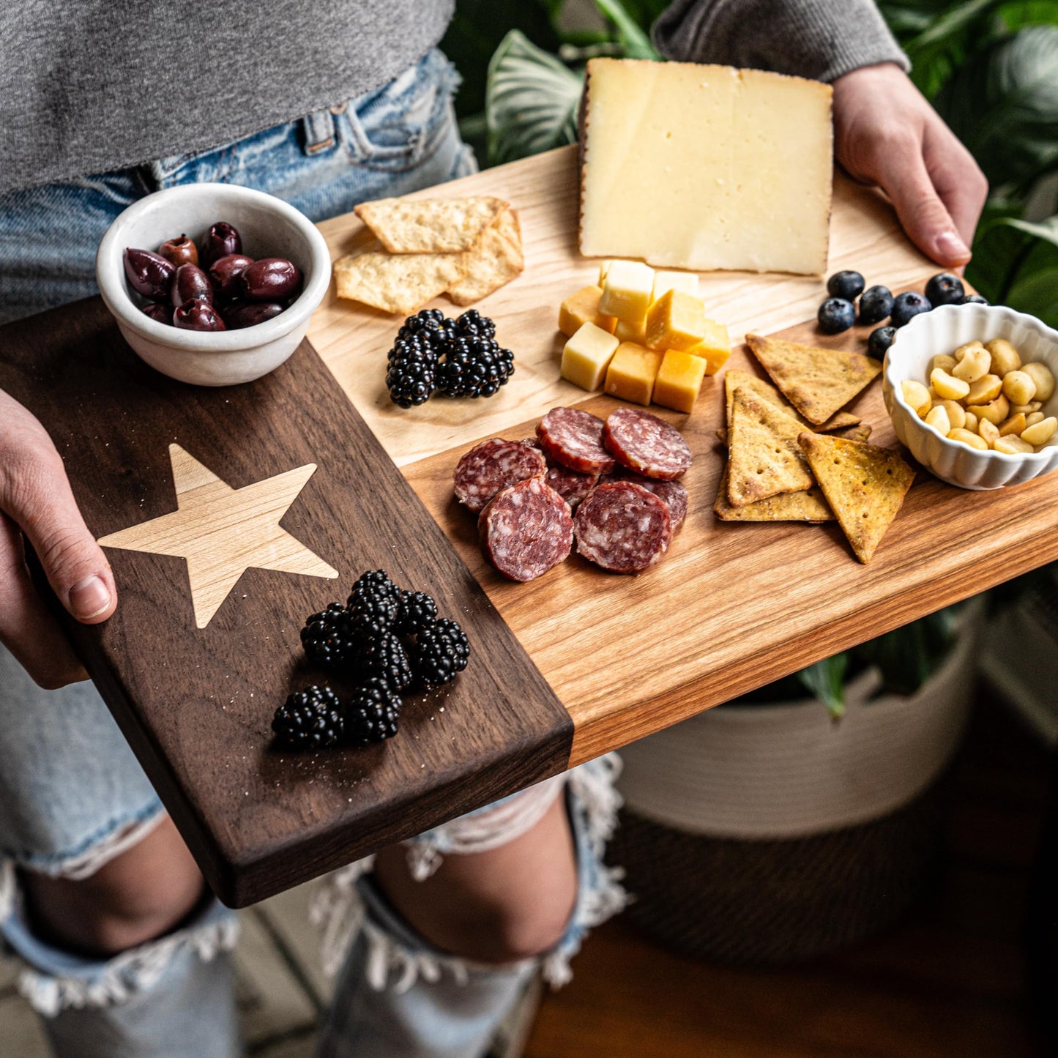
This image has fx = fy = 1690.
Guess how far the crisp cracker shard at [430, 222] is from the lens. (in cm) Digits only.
74.5
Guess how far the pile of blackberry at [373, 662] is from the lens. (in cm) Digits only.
60.6
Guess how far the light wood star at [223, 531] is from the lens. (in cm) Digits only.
65.3
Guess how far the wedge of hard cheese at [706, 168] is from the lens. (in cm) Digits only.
75.7
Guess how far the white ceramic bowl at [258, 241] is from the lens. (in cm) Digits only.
69.6
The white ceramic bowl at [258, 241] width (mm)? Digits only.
92
